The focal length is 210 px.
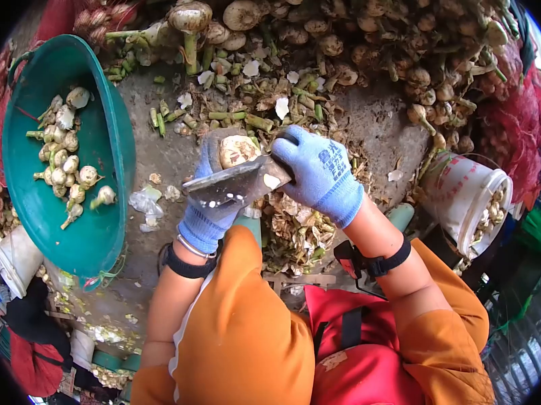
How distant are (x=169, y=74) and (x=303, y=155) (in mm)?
351

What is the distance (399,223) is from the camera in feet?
1.68

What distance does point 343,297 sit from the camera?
368 mm

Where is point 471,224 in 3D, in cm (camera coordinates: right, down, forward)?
(45.7, 4.9, 30.0)

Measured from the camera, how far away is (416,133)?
17.49 inches

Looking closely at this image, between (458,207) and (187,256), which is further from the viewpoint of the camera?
(458,207)

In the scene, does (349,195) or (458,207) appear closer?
(349,195)

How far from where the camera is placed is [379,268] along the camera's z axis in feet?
0.86

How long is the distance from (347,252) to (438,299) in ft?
0.57

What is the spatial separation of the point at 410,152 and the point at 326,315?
466mm

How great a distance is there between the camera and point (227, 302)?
7.46 inches

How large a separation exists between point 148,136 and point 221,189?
1.102 feet

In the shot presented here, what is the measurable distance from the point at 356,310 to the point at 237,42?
20.11 inches

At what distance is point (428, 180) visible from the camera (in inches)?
18.49

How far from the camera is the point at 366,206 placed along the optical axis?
0.842 ft

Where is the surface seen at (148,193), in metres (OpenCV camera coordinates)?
(-0.300, -0.022, 0.447)

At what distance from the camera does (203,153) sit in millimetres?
222

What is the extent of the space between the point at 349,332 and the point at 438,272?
26.7cm

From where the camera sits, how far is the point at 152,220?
0.48m

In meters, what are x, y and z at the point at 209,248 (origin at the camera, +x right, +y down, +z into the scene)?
(-0.074, 0.055, 0.240)
